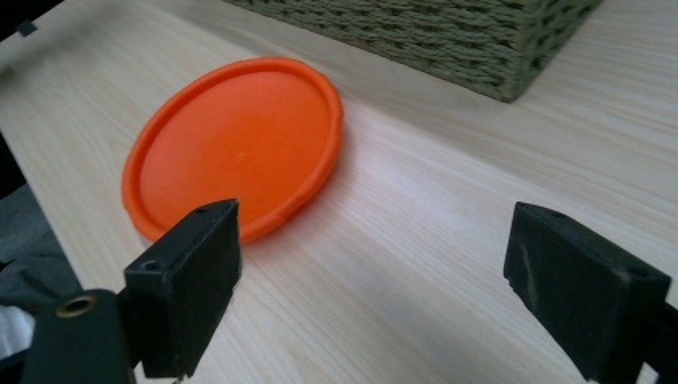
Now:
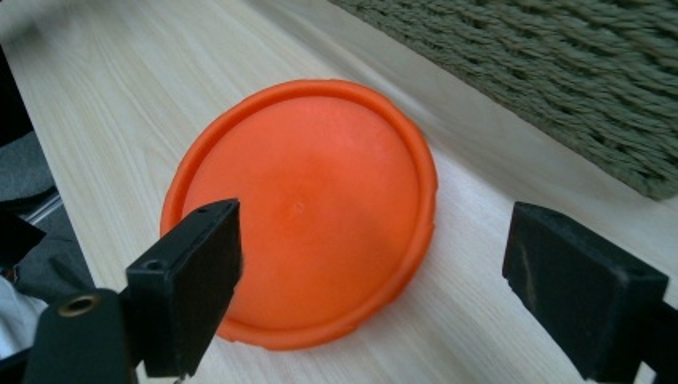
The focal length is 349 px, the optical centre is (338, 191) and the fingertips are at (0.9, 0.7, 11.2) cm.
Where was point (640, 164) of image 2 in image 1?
[487, 74]
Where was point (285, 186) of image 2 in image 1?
[228, 143]
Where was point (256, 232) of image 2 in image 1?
[206, 180]
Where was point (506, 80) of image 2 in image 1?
[391, 36]
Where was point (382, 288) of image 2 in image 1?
[303, 183]
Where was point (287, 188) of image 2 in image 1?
[230, 144]
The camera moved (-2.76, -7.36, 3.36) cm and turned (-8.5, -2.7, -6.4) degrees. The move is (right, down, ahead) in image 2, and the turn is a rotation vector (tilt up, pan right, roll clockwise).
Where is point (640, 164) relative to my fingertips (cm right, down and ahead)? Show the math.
Match in image 1: (487, 74)
Lens distortion: small
With the camera's turn undone = (487, 74) rotated by (8.5, 2.7, 6.4) degrees = (533, 30)
Parallax in y = 30 - 164 = -134 px
Pixels from centre = 30 - 191 = -161 px
Depth = (focal length * move down - pixels from centre * move ahead) / parallax = (349 * (-7.36) - (-161) * 3.36) / (-134) = (-2568.64 - (-540.96)) / (-134) = -2027.68 / (-134) = 15.1 cm
Right of the camera = (x - centre x) * depth / focal length = (640 - 338) * 15.1 / 349 = 13.1 cm
Down from the camera = (y - centre y) * depth / focal length = (164 - 191) * 15.1 / 349 = -1.2 cm
Offset = (right, down, depth) - fingertips = (13.1, -1.2, 15.1) - (0.9, 0.7, 11.2) = (12.2, -1.9, 3.9) cm
Between the fingers? no
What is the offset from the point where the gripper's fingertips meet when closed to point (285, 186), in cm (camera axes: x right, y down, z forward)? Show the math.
Match in image 1: (228, 143)
Lens distortion: small
With the camera's turn undone = (228, 143) rotated by (8.5, 2.7, 6.4) degrees = (251, 78)
Parallax in y = 78 - 186 = -108 px
Pixels from centre = 78 - 191 = -113 px
Depth = (focal length * move down - pixels from centre * move ahead) / parallax = (349 * (-7.36) - (-113) * 3.36) / (-108) = (-2568.64 - (-379.68)) / (-108) = -2188.96 / (-108) = 20.3 cm
Right of the camera = (x - centre x) * depth / focal length = (285 - 338) * 20.3 / 349 = -3.1 cm
Down from the camera = (y - centre y) * depth / focal length = (186 - 191) * 20.3 / 349 = -0.3 cm
Offset = (right, down, depth) - fingertips = (-3.1, -0.3, 20.3) - (0.9, 0.7, 11.2) = (-4.0, -1.0, 9.1) cm
Between the fingers? no
